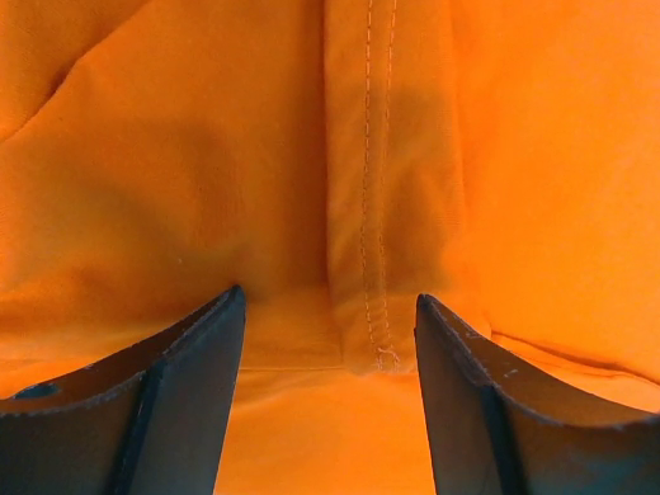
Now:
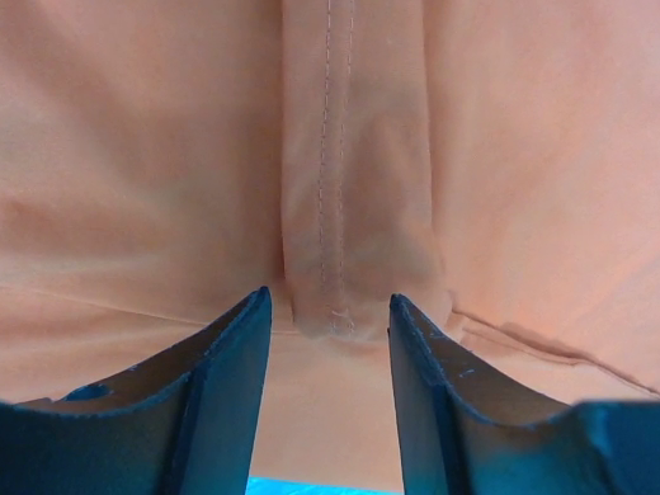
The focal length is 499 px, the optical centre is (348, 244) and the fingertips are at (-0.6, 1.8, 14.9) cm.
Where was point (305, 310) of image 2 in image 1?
[352, 348]
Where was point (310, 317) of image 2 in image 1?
[357, 355]
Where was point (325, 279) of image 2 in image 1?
[370, 318]
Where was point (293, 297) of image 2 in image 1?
[341, 337]
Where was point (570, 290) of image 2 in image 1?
[606, 303]
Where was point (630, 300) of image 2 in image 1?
out of view
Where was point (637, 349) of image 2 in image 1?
out of view
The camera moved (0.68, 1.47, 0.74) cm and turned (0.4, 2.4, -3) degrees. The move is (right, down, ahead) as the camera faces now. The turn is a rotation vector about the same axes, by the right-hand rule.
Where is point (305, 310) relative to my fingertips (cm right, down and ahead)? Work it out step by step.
Same point in image 1: (352, 348)
Lens distortion: small
With the camera's turn undone = (352, 348) rotated by (-0.4, -2.4, 3) degrees = (326, 351)
Shift in y = 351 − 310 = 41 px
Pixels from centre = 351 − 244 = 107 px
Depth = (focal length × move down − pixels from centre × move ahead) ÷ shift = (499 × 1.47 − 107 × 0.74) ÷ 41 = (733.53 − 79.18) ÷ 41 = 654.35 ÷ 41 = 16.0 cm
Right of the camera = (x − centre x) × depth ÷ focal length = (305 − 348) × 16.0 ÷ 499 = -1.4 cm
Down from the camera = (y − centre y) × depth ÷ focal length = (310 − 244) × 16.0 ÷ 499 = 2.1 cm
Offset = (right, down, depth) − fingertips = (-1.4, 2.1, 16.0) − (-0.6, 1.8, 14.9) = (-0.8, 0.3, 1.1) cm
Between the fingers? maybe
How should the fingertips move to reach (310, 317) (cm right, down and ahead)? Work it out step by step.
Same point in image 1: (357, 355)
Lens distortion: small
With the camera's turn undone = (357, 355) rotated by (-0.4, -2.4, 3) degrees = (330, 358)
Shift in y = 358 − 317 = 41 px
Pixels from centre = 358 − 244 = 114 px
Depth = (focal length × move down − pixels from centre × move ahead) ÷ shift = (499 × 1.47 − 114 × 0.74) ÷ 41 = (733.53 − 84.36) ÷ 41 = 649.17 ÷ 41 = 15.8 cm
Right of the camera = (x − centre x) × depth ÷ focal length = (310 − 348) × 15.8 ÷ 499 = -1.2 cm
Down from the camera = (y − centre y) × depth ÷ focal length = (317 − 244) × 15.8 ÷ 499 = 2.3 cm
Offset = (right, down, depth) − fingertips = (-1.2, 2.3, 15.8) − (-0.6, 1.8, 14.9) = (-0.6, 0.5, 0.9) cm
Between the fingers? maybe
